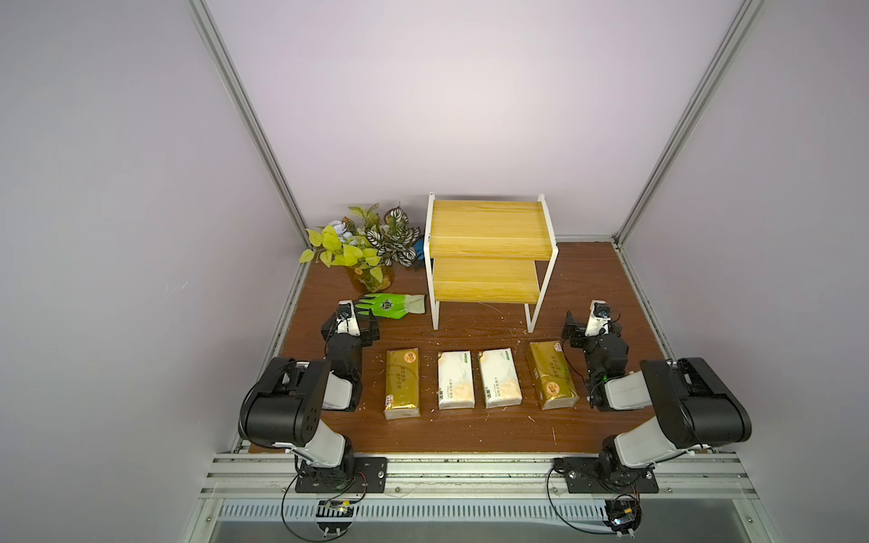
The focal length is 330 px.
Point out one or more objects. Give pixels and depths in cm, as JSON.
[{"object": "artificial green leafy plant", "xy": [367, 238], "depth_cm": 84.5}, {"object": "amber translucent plastic vase", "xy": [365, 278], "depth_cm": 102.9}]
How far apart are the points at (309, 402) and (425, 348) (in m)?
0.516
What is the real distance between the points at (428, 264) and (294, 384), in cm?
36.3
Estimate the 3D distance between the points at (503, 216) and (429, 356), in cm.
44.4
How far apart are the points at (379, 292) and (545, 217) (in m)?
0.583
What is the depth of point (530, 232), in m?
0.814
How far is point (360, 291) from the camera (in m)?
1.083
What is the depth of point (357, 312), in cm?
101.4
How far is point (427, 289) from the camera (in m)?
0.836
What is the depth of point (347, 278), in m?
1.056
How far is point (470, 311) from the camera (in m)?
1.041
